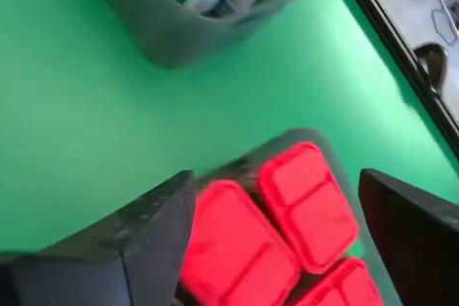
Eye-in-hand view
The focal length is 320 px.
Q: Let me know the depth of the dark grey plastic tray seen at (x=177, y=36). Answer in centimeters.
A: 20.7 cm.
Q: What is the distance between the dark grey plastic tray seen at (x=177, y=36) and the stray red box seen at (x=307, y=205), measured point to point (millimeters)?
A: 134 mm.
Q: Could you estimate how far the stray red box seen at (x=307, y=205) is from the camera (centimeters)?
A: 17.4 cm.
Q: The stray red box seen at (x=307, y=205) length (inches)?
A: 2.6 in.
